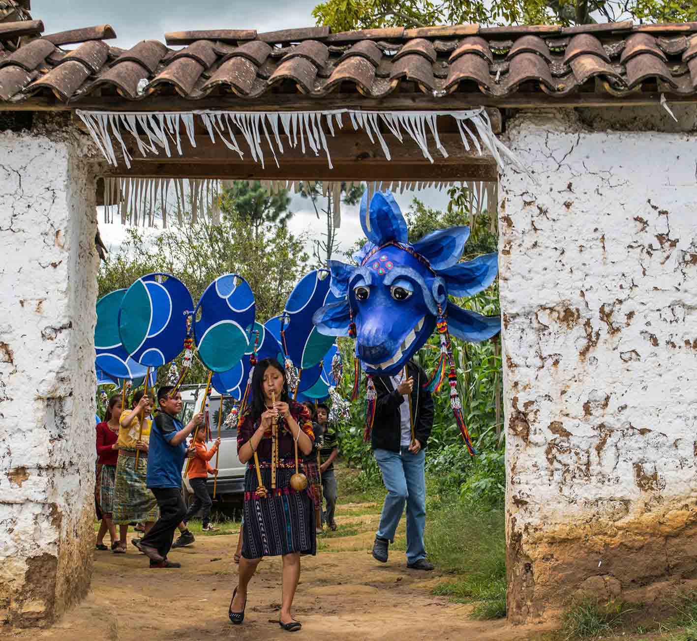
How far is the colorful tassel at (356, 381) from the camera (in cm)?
628.5
